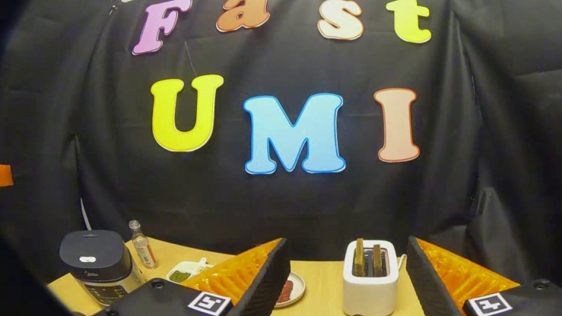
farther target (the small plate at x=290, y=291, the spot at x=293, y=72):
spot at x=293, y=72
range the small plate at x=290, y=291 to the spot at x=254, y=301 (millimeters):
658
range to the spot at x=394, y=285 (millimeters):
416
